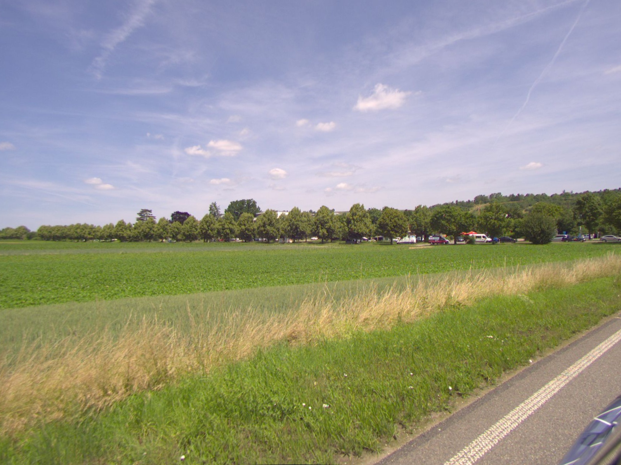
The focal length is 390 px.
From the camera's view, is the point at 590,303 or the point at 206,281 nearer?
the point at 590,303

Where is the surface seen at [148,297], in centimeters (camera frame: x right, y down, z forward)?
(-608, 233, 1428)

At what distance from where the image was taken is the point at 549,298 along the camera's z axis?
7.82 metres

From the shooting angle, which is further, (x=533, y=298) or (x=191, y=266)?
(x=191, y=266)

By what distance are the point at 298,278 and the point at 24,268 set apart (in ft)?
74.7

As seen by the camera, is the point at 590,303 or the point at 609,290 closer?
the point at 590,303

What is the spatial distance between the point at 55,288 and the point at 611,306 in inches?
854

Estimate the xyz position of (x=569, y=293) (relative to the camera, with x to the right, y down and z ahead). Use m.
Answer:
(5.37, 1.21, 8.22)

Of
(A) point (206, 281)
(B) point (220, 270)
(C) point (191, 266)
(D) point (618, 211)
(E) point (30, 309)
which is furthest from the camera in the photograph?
(D) point (618, 211)

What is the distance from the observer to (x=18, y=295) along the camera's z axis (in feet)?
50.9

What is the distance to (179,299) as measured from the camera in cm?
1348

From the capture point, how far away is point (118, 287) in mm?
18227

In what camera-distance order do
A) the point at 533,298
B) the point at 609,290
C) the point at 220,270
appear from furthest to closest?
the point at 220,270
the point at 609,290
the point at 533,298

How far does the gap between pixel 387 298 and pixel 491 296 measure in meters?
5.68

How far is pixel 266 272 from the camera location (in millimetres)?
25884

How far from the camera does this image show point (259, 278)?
2297 centimetres

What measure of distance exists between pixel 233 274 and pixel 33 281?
1173 centimetres

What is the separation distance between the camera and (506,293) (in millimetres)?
8900

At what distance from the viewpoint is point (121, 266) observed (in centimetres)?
3289

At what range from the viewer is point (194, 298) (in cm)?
1369

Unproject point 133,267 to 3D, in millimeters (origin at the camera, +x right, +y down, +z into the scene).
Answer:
(-14855, 2791, 31753)

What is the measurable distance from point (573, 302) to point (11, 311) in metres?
15.1

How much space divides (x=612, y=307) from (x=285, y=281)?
16.3 m
